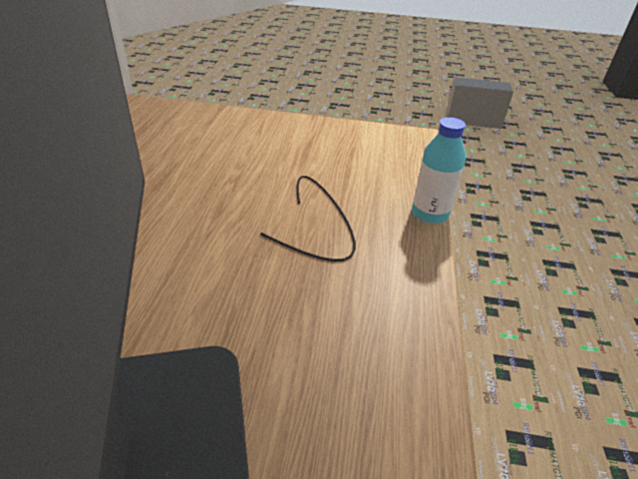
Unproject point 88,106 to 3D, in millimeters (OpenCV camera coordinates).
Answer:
(-152, -88, 306)

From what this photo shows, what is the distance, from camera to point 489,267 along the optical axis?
1.68 meters

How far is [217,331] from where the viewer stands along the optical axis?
468mm

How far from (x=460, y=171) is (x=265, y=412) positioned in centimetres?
37.2

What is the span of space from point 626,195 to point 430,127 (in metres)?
1.00

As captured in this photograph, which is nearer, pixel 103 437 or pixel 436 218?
pixel 103 437

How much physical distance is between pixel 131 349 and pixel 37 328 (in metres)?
0.27

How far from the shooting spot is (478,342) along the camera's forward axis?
4.644 ft

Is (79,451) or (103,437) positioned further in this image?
(103,437)

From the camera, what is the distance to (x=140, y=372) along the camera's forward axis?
416 millimetres

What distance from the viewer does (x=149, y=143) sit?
758 millimetres

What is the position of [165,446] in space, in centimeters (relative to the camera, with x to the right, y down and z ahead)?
(-12.1, 16.3, 36.6)

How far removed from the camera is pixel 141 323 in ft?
1.54

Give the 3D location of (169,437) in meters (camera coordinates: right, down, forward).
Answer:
(-0.119, 0.158, 0.372)

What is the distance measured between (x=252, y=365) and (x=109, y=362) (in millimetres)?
164

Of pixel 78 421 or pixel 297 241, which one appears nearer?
pixel 78 421

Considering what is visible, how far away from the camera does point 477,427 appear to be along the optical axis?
1201 millimetres

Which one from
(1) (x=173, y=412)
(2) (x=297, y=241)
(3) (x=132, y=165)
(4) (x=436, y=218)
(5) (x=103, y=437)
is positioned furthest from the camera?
(4) (x=436, y=218)

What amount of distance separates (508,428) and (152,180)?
3.519 feet

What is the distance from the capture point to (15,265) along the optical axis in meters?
0.18

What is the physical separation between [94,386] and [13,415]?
98mm

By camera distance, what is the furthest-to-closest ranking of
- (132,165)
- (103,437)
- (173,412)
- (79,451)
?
(132,165) > (173,412) > (103,437) > (79,451)

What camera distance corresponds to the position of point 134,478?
0.35m
